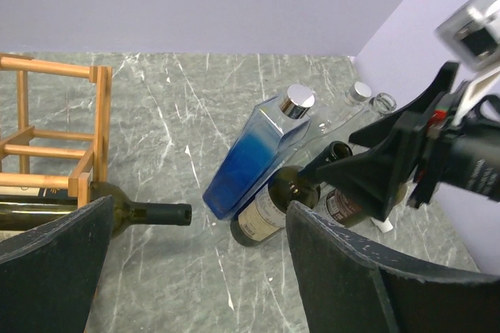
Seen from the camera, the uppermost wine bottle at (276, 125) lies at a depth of three hundred forty-two millimetres.
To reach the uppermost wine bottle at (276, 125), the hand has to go right.
